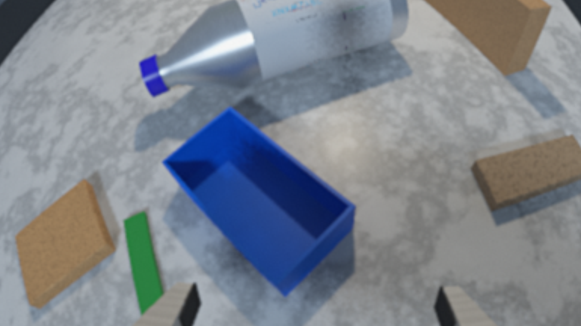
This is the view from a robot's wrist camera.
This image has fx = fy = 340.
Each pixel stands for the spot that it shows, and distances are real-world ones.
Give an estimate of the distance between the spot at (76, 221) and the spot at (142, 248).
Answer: 0.057 meters
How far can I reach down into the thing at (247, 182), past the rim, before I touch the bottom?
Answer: 0.027 meters
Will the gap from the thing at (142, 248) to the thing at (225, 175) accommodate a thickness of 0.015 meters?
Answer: yep
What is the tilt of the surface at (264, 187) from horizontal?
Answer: 0°
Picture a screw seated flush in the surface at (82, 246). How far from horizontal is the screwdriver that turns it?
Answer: 90°
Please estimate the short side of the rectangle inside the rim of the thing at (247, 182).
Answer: 0.051 meters
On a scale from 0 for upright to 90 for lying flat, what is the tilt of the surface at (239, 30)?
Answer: 48°
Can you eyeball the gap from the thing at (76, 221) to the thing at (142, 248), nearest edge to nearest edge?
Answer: 0.011 meters
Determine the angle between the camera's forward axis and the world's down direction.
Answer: 34°
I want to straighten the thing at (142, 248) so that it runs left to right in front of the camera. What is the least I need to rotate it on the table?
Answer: 68°
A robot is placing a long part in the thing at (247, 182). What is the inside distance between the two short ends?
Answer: 0.098 meters
